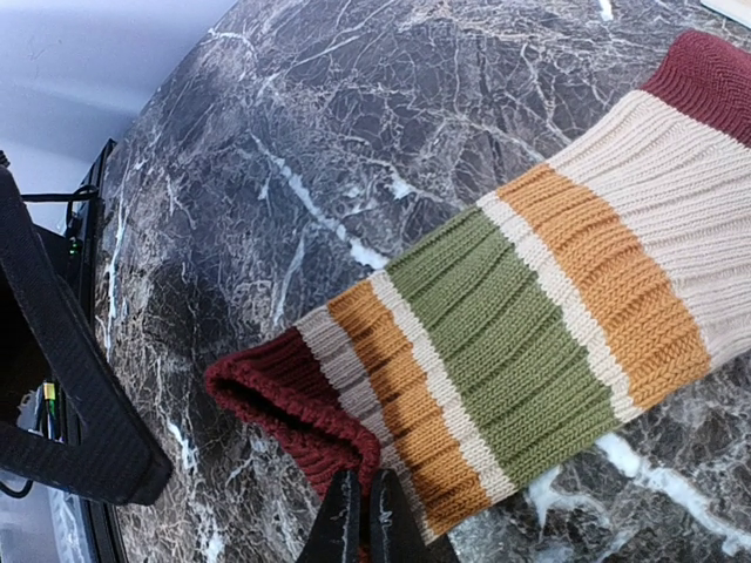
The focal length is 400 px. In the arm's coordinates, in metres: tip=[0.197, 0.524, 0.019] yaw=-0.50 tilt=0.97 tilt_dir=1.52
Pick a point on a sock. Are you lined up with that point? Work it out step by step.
Sock: pixel (584, 292)
Where the gripper would land if it went straight down: (381, 483)
Gap right in the picture ≈ 0.059 m
Gap up in the picture ≈ 0.039 m
Picture right, in the arm's axes = (cos(yaw), sin(yaw)) = (cos(-0.50), sin(-0.50)) = (0.878, -0.479)
Picture up, in the arm's axes = (-sin(yaw), cos(yaw)) = (0.479, 0.878)
Move = gap right × picture right + gap up × picture up = 0.059 × (0.878, -0.479) + 0.039 × (0.479, 0.878) = (0.070, 0.006) m
Goal = tip + move = (0.197, 0.524) + (0.070, 0.006) = (0.267, 0.530) m
Distance to move = √(0.070² + 0.006²) = 0.070 m
Lined up (within 0.02 m)? 0.070 ≥ 0.02, so no
